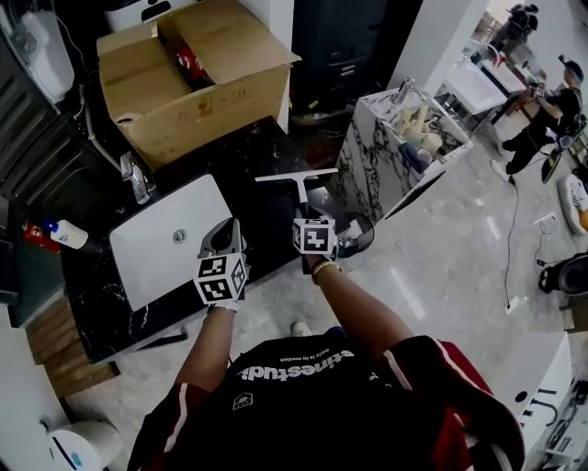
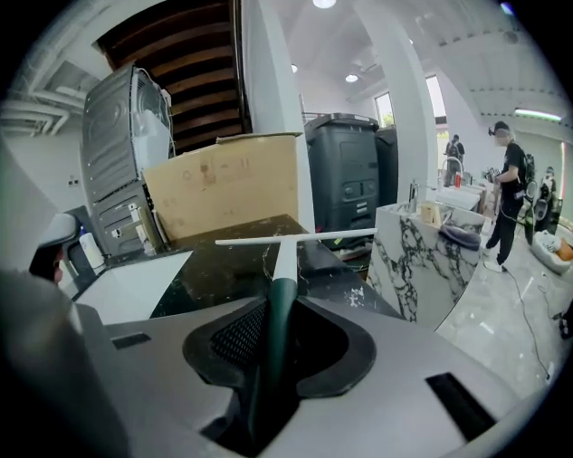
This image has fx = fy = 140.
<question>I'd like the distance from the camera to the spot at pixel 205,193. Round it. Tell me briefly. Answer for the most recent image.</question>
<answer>The spot at pixel 205,193 is at a depth of 38cm.</answer>
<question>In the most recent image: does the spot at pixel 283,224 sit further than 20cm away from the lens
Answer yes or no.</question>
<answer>yes</answer>
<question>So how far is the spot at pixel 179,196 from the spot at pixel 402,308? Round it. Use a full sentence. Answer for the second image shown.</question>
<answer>Between the spot at pixel 179,196 and the spot at pixel 402,308, the distance is 97cm.</answer>
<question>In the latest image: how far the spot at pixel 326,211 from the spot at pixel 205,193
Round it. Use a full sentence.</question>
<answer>The vector from the spot at pixel 326,211 to the spot at pixel 205,193 has a length of 75cm.</answer>
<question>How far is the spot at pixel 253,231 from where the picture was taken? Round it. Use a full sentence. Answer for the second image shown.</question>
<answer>The camera is separated from the spot at pixel 253,231 by 39cm.</answer>
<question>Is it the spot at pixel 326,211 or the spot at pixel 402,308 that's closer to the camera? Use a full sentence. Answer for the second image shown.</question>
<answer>Depth-wise, of the spot at pixel 326,211 and the spot at pixel 402,308, the nearer is the spot at pixel 402,308.</answer>
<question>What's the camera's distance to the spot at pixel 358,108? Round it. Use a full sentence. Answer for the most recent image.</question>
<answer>Measured from the camera, the spot at pixel 358,108 is 282cm away.</answer>
